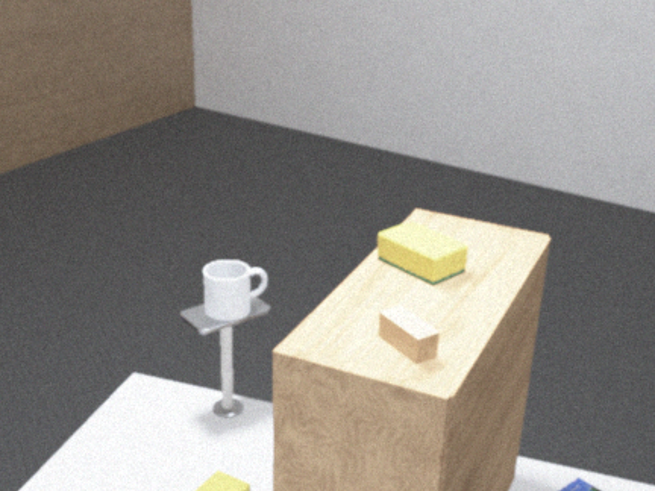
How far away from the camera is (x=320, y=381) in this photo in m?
1.036

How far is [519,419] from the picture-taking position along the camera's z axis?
1.453 meters

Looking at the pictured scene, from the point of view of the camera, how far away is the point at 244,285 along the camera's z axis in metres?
1.570

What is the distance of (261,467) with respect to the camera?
5.087ft

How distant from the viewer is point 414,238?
1244mm

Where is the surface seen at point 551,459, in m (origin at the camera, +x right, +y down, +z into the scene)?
(0.634, 0.608, 2.609)

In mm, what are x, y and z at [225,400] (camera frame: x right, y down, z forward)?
(-186, 283, 1681)

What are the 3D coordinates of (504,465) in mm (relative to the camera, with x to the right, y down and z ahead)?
(270, 338, 1410)

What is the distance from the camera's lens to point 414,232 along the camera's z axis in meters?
1.263

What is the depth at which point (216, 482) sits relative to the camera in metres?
1.472

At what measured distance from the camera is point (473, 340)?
108.5 cm

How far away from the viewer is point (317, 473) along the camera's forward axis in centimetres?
109.1

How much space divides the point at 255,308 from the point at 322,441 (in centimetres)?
57.7
